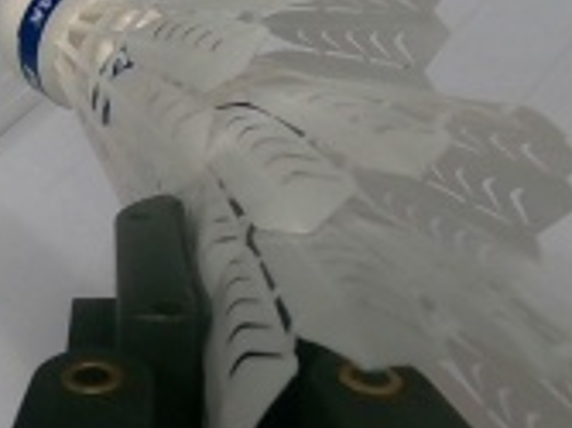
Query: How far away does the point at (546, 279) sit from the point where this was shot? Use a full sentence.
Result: In camera coordinates, the point at (546, 279) has a depth of 203 millimeters.
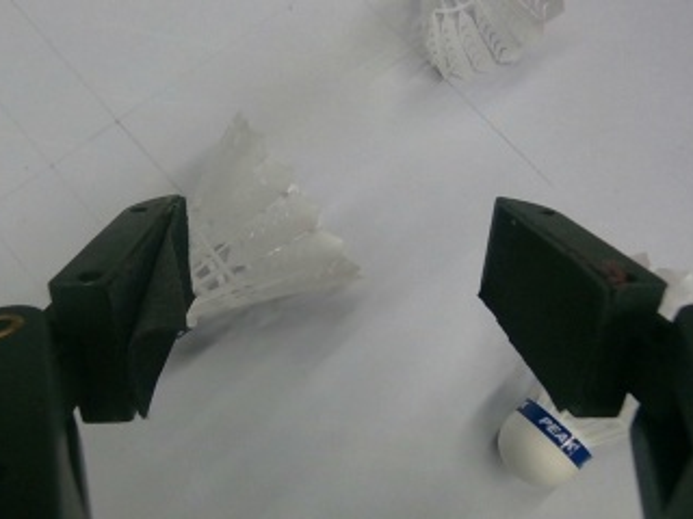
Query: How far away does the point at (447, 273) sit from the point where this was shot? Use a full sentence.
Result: In camera coordinates, the point at (447, 273) has a depth of 189 millimeters.
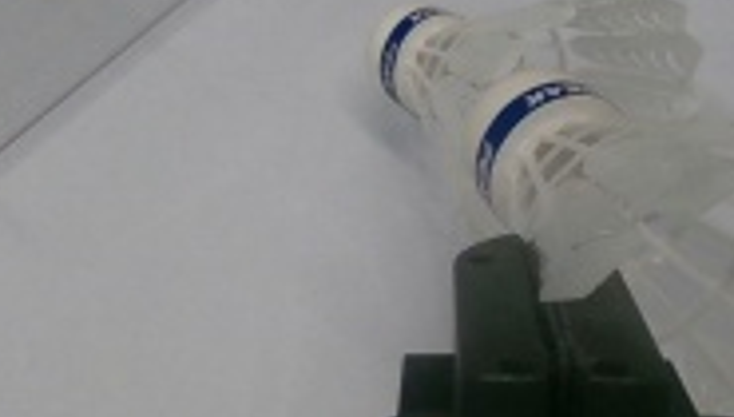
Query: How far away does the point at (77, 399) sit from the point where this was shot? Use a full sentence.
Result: In camera coordinates, the point at (77, 399) has a depth of 209 millimeters.
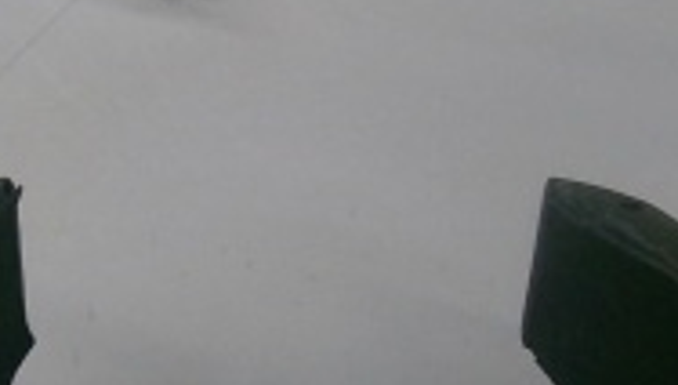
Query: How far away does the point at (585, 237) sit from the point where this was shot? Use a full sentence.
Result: In camera coordinates, the point at (585, 237) has a depth of 92 millimeters.
